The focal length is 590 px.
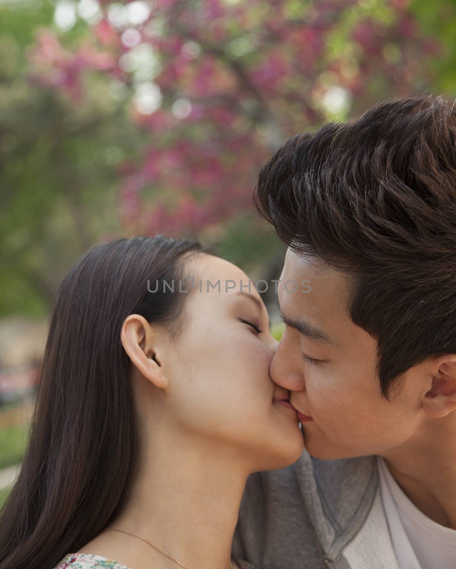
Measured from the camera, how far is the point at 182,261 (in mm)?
2295

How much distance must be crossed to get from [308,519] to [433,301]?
1.09m

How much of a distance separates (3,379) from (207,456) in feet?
50.1

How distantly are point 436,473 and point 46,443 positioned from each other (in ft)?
4.60

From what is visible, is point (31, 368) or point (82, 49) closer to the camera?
point (82, 49)

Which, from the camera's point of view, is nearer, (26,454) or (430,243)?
(430,243)

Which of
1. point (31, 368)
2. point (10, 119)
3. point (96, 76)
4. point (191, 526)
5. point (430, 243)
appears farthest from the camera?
point (31, 368)

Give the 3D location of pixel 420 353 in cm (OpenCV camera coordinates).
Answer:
(58, 21, 179)

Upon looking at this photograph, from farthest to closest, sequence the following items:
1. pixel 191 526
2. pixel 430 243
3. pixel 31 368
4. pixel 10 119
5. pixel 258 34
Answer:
pixel 31 368
pixel 10 119
pixel 258 34
pixel 191 526
pixel 430 243

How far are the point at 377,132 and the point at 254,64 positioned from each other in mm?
5117

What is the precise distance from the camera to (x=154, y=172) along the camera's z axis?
7418mm

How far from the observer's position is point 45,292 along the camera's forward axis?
18.3 metres

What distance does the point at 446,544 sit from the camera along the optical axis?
208 cm

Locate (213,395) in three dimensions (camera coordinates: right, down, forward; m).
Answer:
(-0.05, 0.38, 2.04)

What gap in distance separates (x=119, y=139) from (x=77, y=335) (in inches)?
516

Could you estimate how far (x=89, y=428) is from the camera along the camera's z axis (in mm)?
2078

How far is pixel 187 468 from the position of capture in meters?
2.07

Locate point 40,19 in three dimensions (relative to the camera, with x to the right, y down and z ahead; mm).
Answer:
(-5419, -7677, 17203)

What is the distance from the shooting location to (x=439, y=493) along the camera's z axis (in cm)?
210

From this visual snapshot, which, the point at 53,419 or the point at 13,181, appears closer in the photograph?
the point at 53,419

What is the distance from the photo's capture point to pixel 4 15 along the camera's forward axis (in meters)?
17.0

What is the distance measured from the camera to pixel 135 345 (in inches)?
82.0

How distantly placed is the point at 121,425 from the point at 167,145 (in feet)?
18.4
